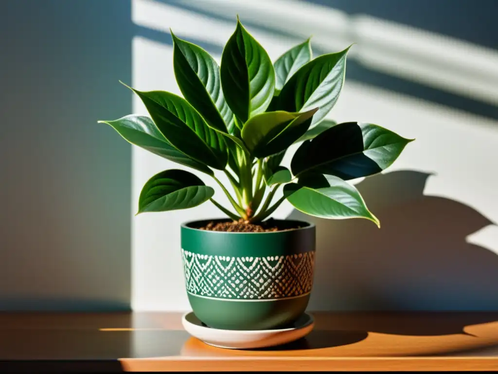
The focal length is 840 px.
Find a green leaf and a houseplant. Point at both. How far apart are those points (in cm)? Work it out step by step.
Green leaf: pixel (348, 151), depth ≈ 87.5 cm
Houseplant: pixel (252, 158), depth ≈ 87.9 cm
Gap across the image ≈ 10.1 cm
Depth gap = 87.9 - 87.5 = 0.4 cm
Straight-line distance = √(gap across the image² + depth gap²) = √(10.1² + 0.4²) = 10.1 cm
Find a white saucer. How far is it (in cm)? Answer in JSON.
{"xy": [246, 335], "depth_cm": 85.4}
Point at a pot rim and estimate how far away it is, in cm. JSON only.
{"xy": [280, 232], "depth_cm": 85.5}
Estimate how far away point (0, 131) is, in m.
1.027
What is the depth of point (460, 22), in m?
1.032
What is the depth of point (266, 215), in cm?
91.0
